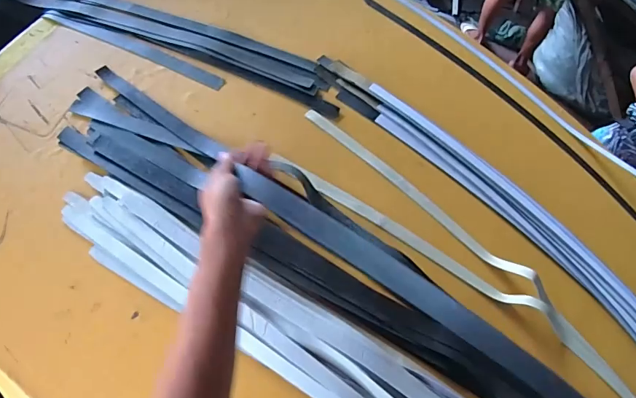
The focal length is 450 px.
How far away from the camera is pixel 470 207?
2.673 ft

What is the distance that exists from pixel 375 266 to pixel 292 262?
23.2 centimetres

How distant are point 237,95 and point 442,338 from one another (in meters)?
0.56

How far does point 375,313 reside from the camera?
66.9 cm

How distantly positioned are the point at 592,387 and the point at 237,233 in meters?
0.69

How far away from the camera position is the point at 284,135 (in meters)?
0.79

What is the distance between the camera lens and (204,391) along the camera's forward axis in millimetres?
392

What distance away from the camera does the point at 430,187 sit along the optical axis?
81.0 cm

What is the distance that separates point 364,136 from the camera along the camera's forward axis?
83.3cm

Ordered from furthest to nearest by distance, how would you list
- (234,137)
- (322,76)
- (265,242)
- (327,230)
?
(322,76) → (234,137) → (265,242) → (327,230)

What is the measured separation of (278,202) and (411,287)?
0.18 meters

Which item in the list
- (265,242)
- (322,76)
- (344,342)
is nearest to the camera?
(344,342)

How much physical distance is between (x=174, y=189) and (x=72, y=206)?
171mm

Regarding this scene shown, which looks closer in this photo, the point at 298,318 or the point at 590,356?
the point at 298,318

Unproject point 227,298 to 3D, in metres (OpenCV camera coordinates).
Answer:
(-0.095, 0.103, 0.453)

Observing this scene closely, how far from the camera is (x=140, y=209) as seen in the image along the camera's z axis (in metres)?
0.66

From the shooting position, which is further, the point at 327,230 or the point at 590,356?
the point at 590,356

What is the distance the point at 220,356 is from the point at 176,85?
54.8 centimetres

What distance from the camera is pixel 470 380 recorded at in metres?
0.64

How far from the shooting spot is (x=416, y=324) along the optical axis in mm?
672

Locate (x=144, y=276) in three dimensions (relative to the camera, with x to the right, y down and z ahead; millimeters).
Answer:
(-256, 107, 620)

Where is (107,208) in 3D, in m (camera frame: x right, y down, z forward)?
(-0.328, 0.003, 0.651)
